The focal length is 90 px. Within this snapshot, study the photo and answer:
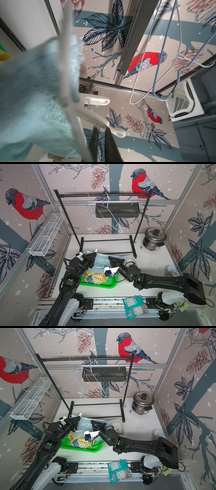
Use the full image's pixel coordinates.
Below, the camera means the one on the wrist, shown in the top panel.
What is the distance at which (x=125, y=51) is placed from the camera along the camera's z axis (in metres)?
0.453

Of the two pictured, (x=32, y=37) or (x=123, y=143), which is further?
(x=123, y=143)

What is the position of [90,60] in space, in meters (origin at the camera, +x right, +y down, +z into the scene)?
(-0.145, -0.166, 0.757)

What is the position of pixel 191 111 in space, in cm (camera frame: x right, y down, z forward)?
(168.3, 57.1, 201.2)

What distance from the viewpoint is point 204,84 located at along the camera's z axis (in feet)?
7.045

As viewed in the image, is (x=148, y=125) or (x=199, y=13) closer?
(x=199, y=13)

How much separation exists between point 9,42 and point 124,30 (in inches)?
20.06

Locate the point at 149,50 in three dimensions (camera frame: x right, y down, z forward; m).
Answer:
(0.275, -0.192, 0.632)

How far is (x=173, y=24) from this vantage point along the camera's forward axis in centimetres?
49.4

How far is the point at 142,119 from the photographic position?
2.847 feet

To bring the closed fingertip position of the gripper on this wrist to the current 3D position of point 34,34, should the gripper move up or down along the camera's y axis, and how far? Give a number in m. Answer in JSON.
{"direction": "up", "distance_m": 0.197}

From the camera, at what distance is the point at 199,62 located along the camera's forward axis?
2.205 feet

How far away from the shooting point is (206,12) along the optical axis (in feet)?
1.448

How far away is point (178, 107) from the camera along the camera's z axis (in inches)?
91.46

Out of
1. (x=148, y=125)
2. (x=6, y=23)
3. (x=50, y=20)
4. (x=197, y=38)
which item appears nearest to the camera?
(x=6, y=23)

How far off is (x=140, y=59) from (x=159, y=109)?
1.794 feet

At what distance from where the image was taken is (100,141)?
0.740m

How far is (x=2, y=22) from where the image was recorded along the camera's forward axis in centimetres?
19.3

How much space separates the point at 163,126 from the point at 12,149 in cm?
99.4

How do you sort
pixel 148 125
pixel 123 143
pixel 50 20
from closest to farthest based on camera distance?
1. pixel 50 20
2. pixel 123 143
3. pixel 148 125

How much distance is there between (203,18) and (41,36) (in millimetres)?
719

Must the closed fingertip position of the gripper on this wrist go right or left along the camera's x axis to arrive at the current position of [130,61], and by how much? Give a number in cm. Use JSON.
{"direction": "right", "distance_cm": 12.1}

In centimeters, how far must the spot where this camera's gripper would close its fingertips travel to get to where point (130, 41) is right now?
38.4

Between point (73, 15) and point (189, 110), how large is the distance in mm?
2599

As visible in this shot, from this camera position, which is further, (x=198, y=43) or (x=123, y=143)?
(x=123, y=143)

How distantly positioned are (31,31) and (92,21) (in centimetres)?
33.1

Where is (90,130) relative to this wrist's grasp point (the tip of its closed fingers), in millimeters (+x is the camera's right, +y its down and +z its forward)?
(-144, 345, 680)
